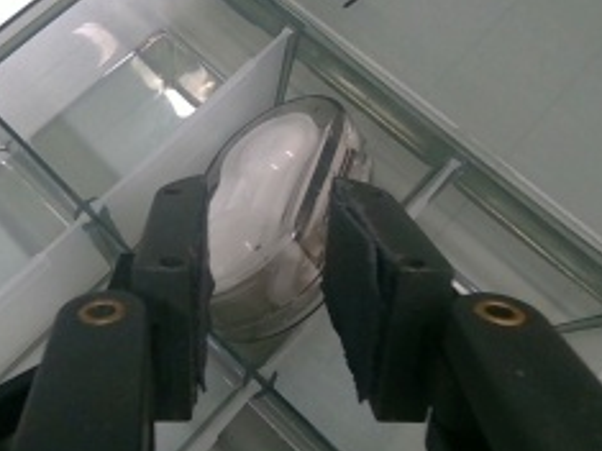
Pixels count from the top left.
From the lens, the spot at pixel (226, 108) is about 0.126 m away.
The camera is separated from the spot at pixel (493, 190) by 0.160 m.
For the spot at pixel (500, 14) versus the spot at pixel (167, 121), closer to the camera is the spot at pixel (167, 121).
Judging by eye, the spot at pixel (457, 93) is 0.179 m from the camera.
In this image, the depth of the spot at pixel (477, 249) is roughly 0.163 m.
Seen from the camera, the spot at pixel (511, 101) lies at a depth of 0.181 m.
Going straight from the spot at pixel (511, 101) to the spot at pixel (493, 190) covers 0.038 m.
